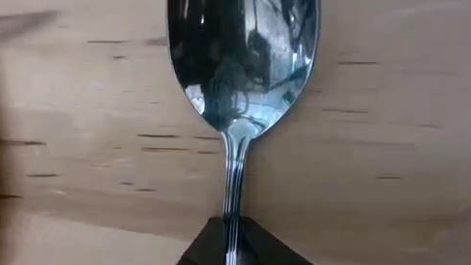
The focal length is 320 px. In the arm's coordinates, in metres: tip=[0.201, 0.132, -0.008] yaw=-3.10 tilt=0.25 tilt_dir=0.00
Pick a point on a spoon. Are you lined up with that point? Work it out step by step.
Spoon: pixel (241, 58)
Spot straight below the gripper: (232, 222)
Offset right in the image ≈ 0.001 m
Offset up in the image ≈ 0.056 m
Image right, in the arm's axes = (cos(yaw), sin(yaw)) = (cos(-3.10), sin(-3.10)) = (-0.999, -0.042)
Image up, in the arm's axes = (-sin(yaw), cos(yaw)) = (0.042, -0.999)
Move = offset right * image right + offset up * image up = 0.001 * (-0.999, -0.042) + 0.056 * (0.042, -0.999) = (0.001, -0.056) m
Goal = tip + move = (0.201, 0.132) + (0.001, -0.056) = (0.202, 0.076) m
Length of the move = sqrt(0.001^2 + (-0.056)^2) = 0.056 m
Lined up (within 0.02 m)? 0.056 >= 0.02, so no
